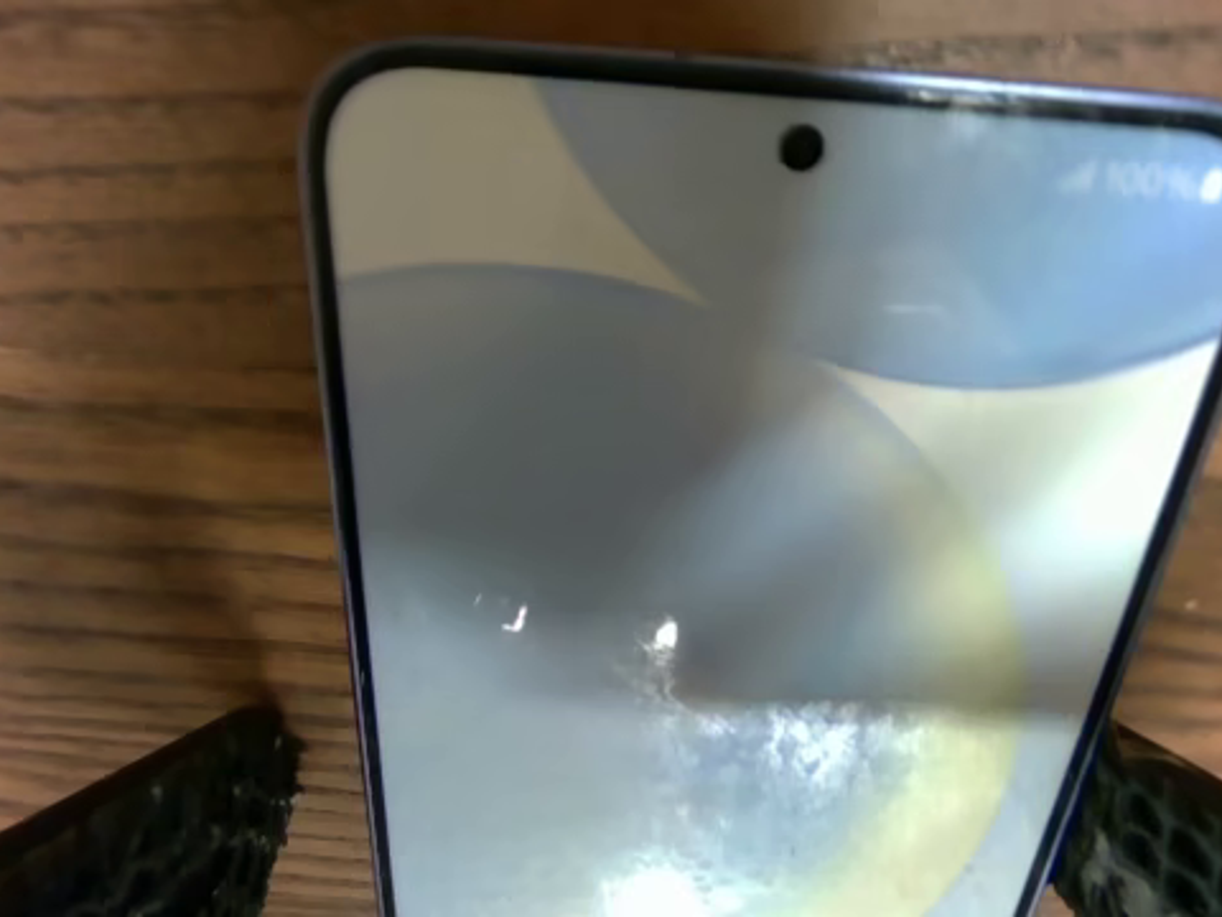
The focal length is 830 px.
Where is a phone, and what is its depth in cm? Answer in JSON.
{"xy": [785, 327], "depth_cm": 6.9}
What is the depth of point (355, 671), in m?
0.088
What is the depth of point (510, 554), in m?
0.079
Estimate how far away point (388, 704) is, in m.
0.087
